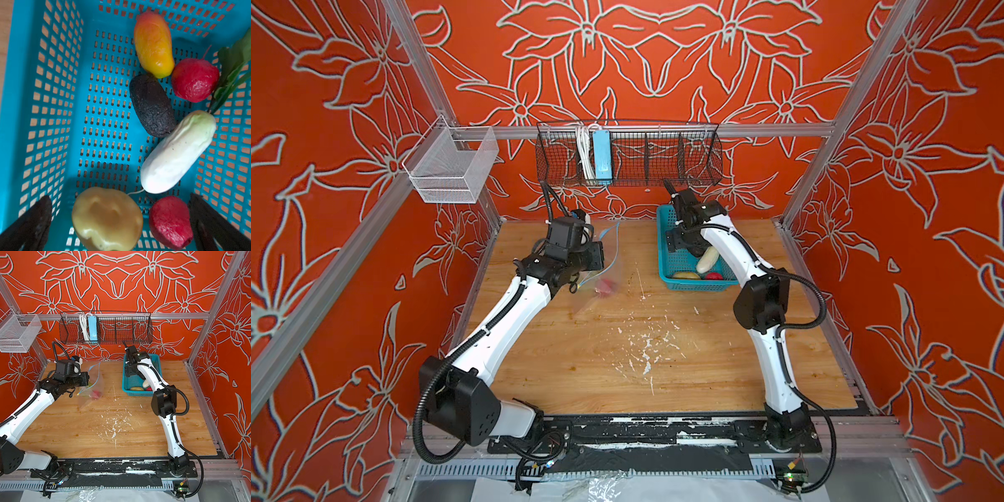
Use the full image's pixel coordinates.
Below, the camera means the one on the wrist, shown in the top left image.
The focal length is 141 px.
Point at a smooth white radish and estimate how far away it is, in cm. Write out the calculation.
Pixel: (176, 152)
Edges: (145, 190), (209, 113)
Size in the image = sqrt((209 - 145)**2 + (190 - 113)**2) = 100 px
Actual size ~ 12.9 cm
Depth = focal length * actual size / size in the image = 141 * 12.9 / 100 = 18.2 cm
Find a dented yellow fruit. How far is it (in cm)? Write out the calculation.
Pixel: (107, 217)
Edges: (71, 218), (143, 218)
Size in the image = 143 - 71 = 72 px
Actual size ~ 8.9 cm
Depth = focal length * actual size / size in the image = 141 * 8.9 / 72 = 17.4 cm
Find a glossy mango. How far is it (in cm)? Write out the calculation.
Pixel: (152, 43)
Edges: (135, 47), (171, 42)
Size in the image = sqrt((171 - 135)**2 + (47 - 42)**2) = 36 px
Actual size ~ 4.6 cm
Depth = focal length * actual size / size in the image = 141 * 4.6 / 36 = 18.0 cm
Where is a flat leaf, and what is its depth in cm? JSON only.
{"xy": [237, 58], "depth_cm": 16.4}
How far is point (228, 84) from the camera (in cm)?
16.5
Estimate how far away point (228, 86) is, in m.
0.17
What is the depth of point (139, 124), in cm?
22.2
